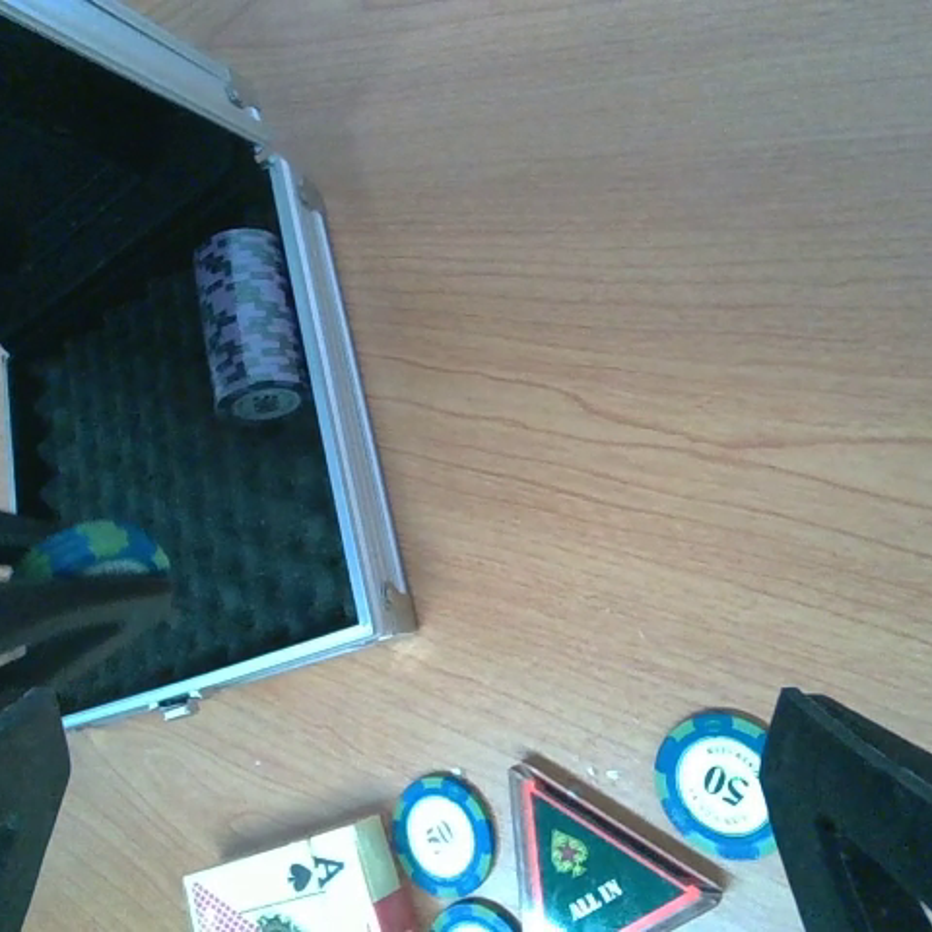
Q1. I'm trying to aim at the case seen at (18, 166) — tell me the sideways and up/down shift.
(A) right by 16.9 cm / up by 4.7 cm
(B) left by 16.9 cm / down by 4.7 cm
(C) left by 16.9 cm / up by 4.7 cm
(D) right by 16.9 cm / down by 4.7 cm
A1. (C)

Q2. I'm trying to aim at the blue disc seen at (707, 762) — tell me the sideways and up/down shift.
(A) left by 8.6 cm / down by 10.3 cm
(B) left by 8.6 cm / up by 10.3 cm
(C) right by 8.6 cm / down by 10.3 cm
(D) right by 8.6 cm / up by 10.3 cm
A2. (C)

Q3. How far forward, along the gripper's axis, is the case seen at (18, 166) from the tips of the jaws?
(A) 26.8 cm
(B) 19.0 cm
A3. (A)

Q4. What distance separates the blue disc seen at (707, 762) from the camera?
(A) 42.4 cm
(B) 22.1 cm
A4. (B)

